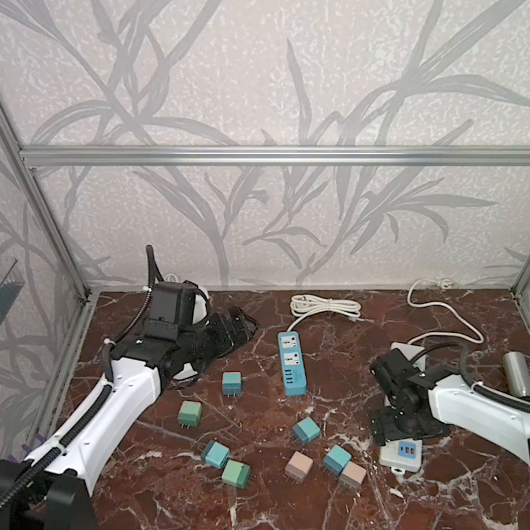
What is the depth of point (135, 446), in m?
0.963
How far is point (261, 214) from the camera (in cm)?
111.2
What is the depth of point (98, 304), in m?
1.232
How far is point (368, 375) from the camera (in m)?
1.071
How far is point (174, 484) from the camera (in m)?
0.908
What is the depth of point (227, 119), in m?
0.936
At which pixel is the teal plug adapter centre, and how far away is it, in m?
(307, 429), 0.959 m
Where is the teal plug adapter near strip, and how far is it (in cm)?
(232, 383), 103.2 cm
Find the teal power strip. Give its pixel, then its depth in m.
(290, 354), 1.075 m
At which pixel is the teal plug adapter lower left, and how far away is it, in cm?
(216, 454), 92.5 cm
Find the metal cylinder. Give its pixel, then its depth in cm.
(520, 380), 102.7 cm
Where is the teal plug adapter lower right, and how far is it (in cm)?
(338, 458), 91.8 cm
